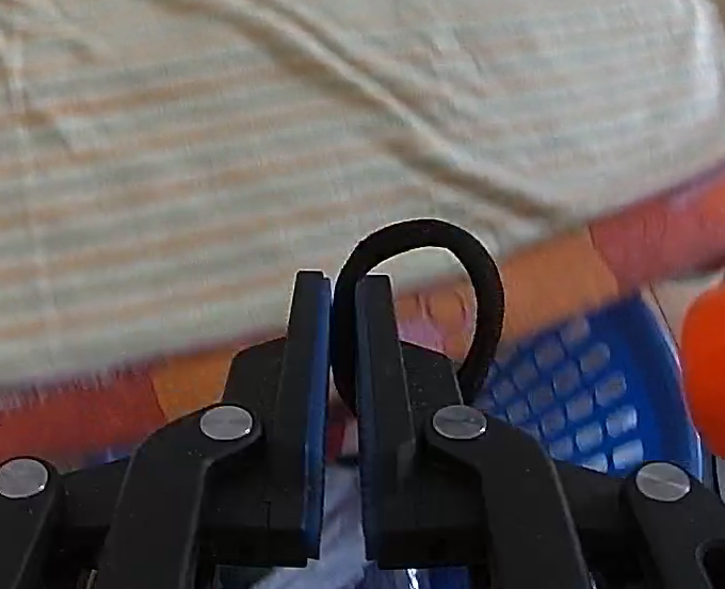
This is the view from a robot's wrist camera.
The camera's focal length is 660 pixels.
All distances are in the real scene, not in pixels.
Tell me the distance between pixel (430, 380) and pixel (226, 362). 10.9 cm
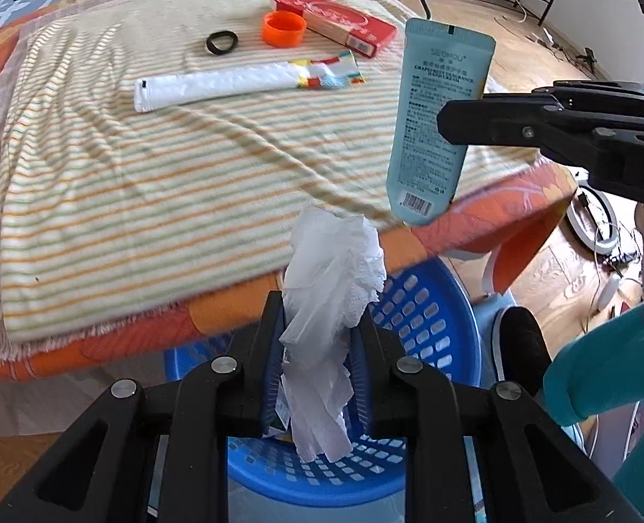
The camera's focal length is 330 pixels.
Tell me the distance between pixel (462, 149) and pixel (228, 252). 14.2 cm
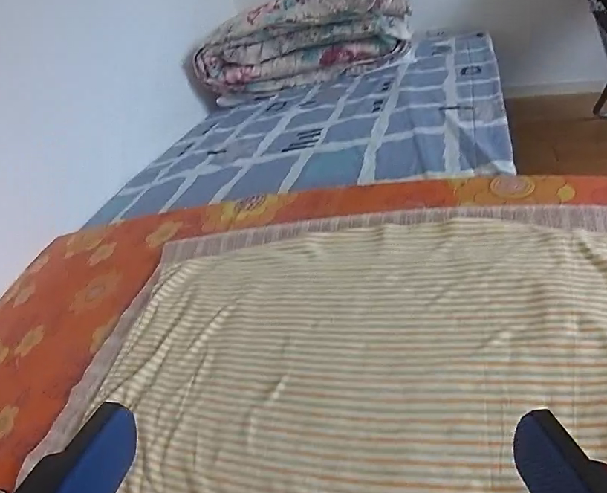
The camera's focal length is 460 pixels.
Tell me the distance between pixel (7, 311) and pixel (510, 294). 87.7 cm
